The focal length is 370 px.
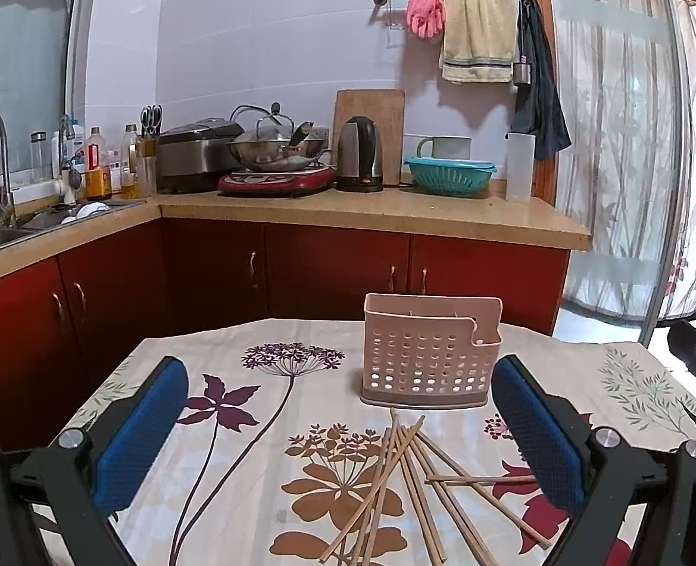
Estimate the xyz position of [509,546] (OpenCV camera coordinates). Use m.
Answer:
(0.160, 0.263, 0.267)

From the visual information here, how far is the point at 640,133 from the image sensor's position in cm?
109.5

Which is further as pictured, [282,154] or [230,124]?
[230,124]

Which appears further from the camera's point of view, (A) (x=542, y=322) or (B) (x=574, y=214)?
(B) (x=574, y=214)

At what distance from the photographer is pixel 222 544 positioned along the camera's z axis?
0.274m

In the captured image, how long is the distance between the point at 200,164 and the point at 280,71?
53.2cm

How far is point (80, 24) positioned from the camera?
36.91 inches

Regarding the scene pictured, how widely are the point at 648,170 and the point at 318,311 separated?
1487mm

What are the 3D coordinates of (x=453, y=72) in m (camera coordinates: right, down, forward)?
(0.362, -0.697, 1.050)

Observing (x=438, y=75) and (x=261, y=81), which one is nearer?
(x=438, y=75)

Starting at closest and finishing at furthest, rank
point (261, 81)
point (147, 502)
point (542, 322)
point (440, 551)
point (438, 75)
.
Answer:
point (440, 551), point (147, 502), point (542, 322), point (438, 75), point (261, 81)

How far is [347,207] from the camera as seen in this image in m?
0.853

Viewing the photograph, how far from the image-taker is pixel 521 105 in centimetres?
102.8

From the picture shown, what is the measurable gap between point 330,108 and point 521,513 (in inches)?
52.78

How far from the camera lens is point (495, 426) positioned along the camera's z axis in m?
0.438

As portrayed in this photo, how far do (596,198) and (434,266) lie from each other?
3.365ft

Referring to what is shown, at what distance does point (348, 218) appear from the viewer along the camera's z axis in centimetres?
80.7

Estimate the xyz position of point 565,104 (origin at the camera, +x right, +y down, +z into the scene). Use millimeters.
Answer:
(904, -712, 1182)

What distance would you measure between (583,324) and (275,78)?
1.727 metres

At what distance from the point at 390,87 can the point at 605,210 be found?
1.040 meters

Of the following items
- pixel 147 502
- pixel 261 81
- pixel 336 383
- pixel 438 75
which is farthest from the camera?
pixel 261 81

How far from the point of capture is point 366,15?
1100 millimetres

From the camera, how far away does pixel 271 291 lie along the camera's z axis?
3.102 ft
